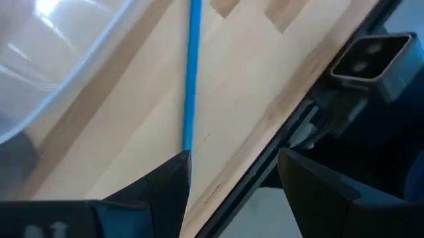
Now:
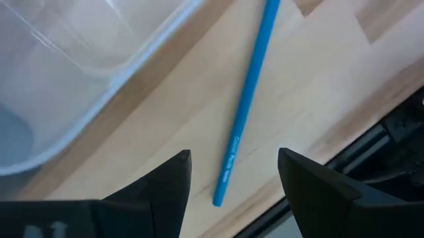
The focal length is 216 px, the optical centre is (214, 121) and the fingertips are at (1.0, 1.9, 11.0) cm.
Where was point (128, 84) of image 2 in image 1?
[83, 93]
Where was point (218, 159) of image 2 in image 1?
[178, 148]
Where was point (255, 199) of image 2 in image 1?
[219, 181]
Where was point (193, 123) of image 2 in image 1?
[149, 119]
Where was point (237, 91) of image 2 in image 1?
[181, 86]
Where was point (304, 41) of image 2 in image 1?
[228, 38]
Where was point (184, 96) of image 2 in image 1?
[137, 97]
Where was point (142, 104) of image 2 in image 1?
[100, 109]
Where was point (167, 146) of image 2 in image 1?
[130, 144]
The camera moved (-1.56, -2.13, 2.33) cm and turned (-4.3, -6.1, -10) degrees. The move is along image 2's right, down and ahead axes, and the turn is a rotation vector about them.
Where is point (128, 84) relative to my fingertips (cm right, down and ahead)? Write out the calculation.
Match in image 1: (83, 93)
Lens distortion: small
Without the rotation = (83, 93) rotated by (4.3, 6.1, 10) degrees = (119, 59)
Disparity in y = 59 - 84 = -25 px
Pixels from centre = 59 - 121 = -62 px
Depth = (focal length * move down - pixels from centre * move ahead) / disparity = (216 * (-2.13) - (-62) * 2.33) / (-25) = (-460.08 - (-144.46)) / (-25) = -315.62 / (-25) = 12.6 cm
Right of the camera = (x - centre x) * depth / focal length = (128 - 214) * 12.6 / 216 = -5.0 cm
Down from the camera = (y - centre y) * depth / focal length = (84 - 121) * 12.6 / 216 = -2.2 cm
Offset = (right, down, depth) - fingertips = (-5.0, -2.2, 12.6) - (1.0, 1.9, 11.0) = (-6.0, -4.1, 1.6) cm
Between the fingers? no
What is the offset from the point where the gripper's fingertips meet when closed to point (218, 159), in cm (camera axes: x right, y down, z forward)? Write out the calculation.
Match in image 1: (178, 148)
Lens distortion: small
Without the rotation = (178, 148) rotated by (4.3, 6.1, 10) degrees = (199, 127)
Disparity in y = 127 - 159 = -32 px
Pixels from centre = 127 - 121 = 6 px
Depth = (focal length * move down - pixels from centre * move ahead) / disparity = (216 * (-2.13) - 6 * 2.33) / (-32) = (-460.08 - 13.98) / (-32) = -474.06 / (-32) = 14.8 cm
Right of the camera = (x - centre x) * depth / focal length = (218 - 214) * 14.8 / 216 = 0.3 cm
Down from the camera = (y - centre y) * depth / focal length = (159 - 121) * 14.8 / 216 = 2.6 cm
Offset = (right, down, depth) - fingertips = (0.3, 2.6, 14.8) - (1.0, 1.9, 11.0) = (-0.7, 0.7, 3.8) cm
Between the fingers? no
